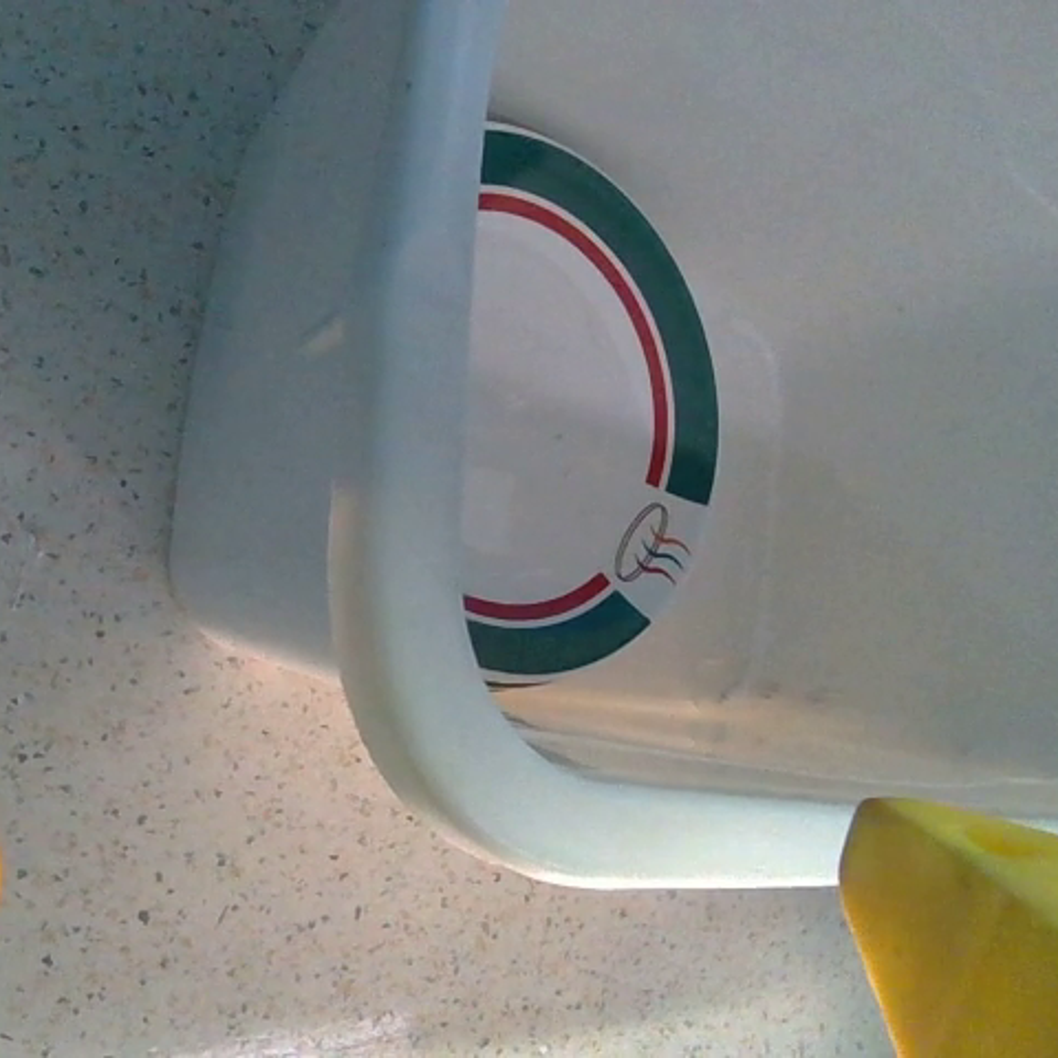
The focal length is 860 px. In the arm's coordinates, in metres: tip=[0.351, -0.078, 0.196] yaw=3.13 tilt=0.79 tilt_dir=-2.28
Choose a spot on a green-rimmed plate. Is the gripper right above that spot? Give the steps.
Green-rimmed plate: pixel (580, 419)
Where the gripper would land: (77, 701)
Offset right in the picture ≈ 0.158 m
Offset up in the picture ≈ 0.094 m
Picture right, in the arm's axes = (cos(yaw), sin(yaw)) = (cos(3.13), sin(3.13)) = (-1.000, 0.012)
Picture up, in the arm's axes = (-sin(yaw), cos(yaw)) = (-0.012, -1.000)
Move = offset right * picture right + offset up * picture up = 0.158 * (-1.000, 0.012) + 0.094 * (-0.012, -1.000) = (-0.159, -0.092) m
Goal = tip + move = (0.351, -0.078) + (-0.159, -0.092) = (0.192, -0.170) m
Distance to move = sqrt((-0.159)^2 + (-0.092)^2) = 0.184 m
Lined up (within 0.02 m)? 0.184 >= 0.02, so no
